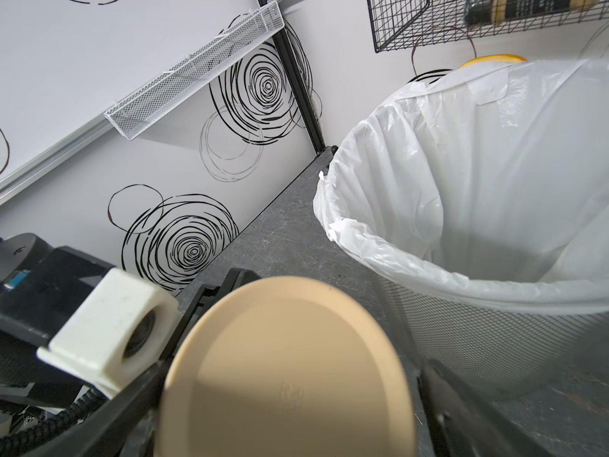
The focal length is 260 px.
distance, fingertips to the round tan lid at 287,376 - 0.01m.
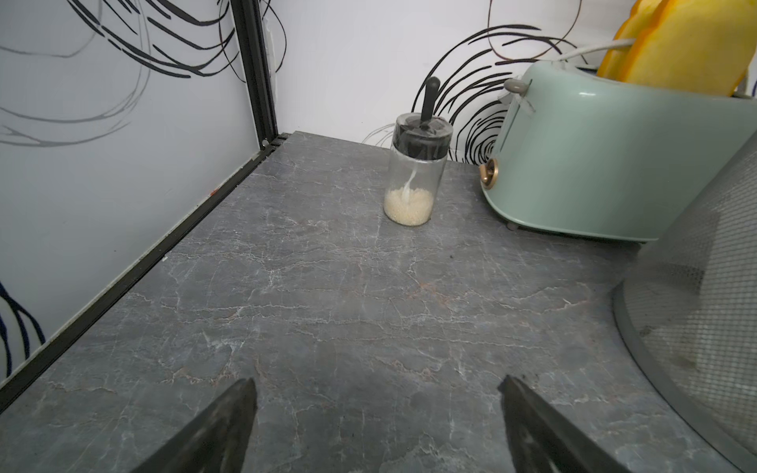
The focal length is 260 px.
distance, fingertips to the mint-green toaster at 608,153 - 0.31m.
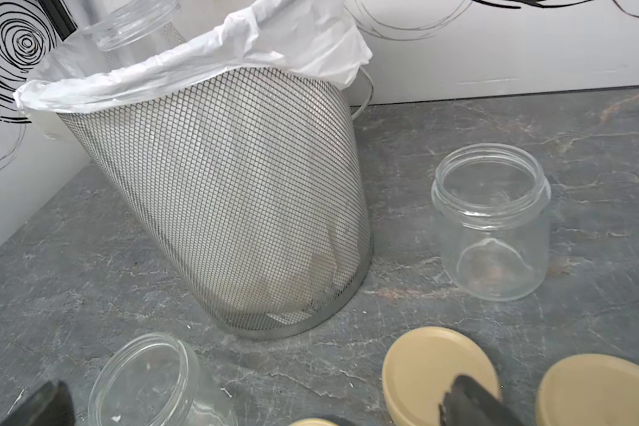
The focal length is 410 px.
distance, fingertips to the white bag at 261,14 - 0.19m.
